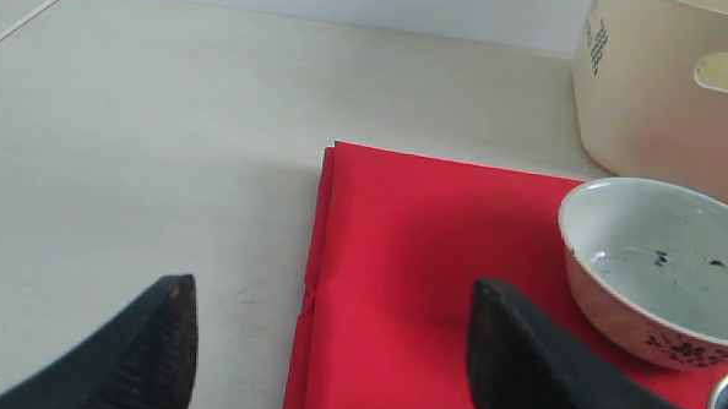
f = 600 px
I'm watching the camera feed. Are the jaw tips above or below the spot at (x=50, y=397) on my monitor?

Above.

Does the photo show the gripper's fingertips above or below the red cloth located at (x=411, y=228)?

Below.

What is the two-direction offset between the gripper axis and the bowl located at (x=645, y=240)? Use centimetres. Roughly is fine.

Right: 19 centimetres and down: 10 centimetres.

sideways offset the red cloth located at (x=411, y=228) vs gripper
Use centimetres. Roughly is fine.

Right: 5 centimetres.

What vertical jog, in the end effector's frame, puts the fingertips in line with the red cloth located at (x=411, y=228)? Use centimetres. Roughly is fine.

Down: 10 centimetres.

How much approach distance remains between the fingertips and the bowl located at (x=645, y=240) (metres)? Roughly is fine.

0.22 metres.

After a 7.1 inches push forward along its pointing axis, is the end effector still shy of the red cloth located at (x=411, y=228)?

Yep.

